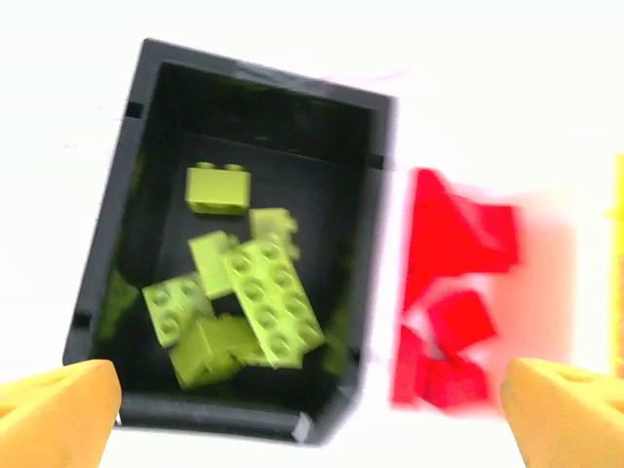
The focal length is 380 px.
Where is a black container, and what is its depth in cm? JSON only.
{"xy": [308, 138], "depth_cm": 22.5}
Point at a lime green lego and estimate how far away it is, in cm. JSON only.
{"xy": [215, 190], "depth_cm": 20.8}
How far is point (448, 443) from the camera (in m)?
0.247
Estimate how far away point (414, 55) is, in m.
0.281
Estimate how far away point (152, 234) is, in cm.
20.8
